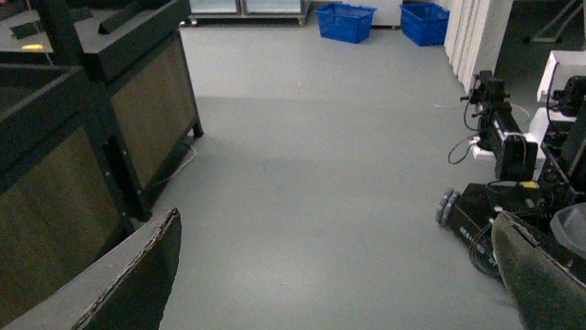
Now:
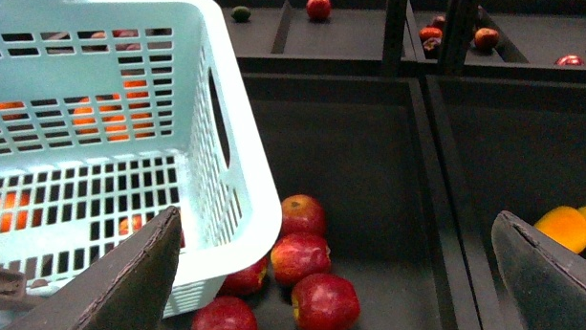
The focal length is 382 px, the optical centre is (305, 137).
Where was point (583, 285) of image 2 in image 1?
on the gripper
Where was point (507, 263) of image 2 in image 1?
on the gripper
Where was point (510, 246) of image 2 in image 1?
on the gripper
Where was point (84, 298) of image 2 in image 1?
on the gripper
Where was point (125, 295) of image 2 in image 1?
on the gripper
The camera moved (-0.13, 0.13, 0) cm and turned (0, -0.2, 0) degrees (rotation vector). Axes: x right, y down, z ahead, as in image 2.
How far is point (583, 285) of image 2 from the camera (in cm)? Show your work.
Same point in image 1: it moves with the camera, so can't triangulate
Depth by eye ≈ 7.2 cm
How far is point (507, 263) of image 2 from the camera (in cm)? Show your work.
Same point in image 1: it moves with the camera, so can't triangulate
Depth by eye ≈ 9.5 cm
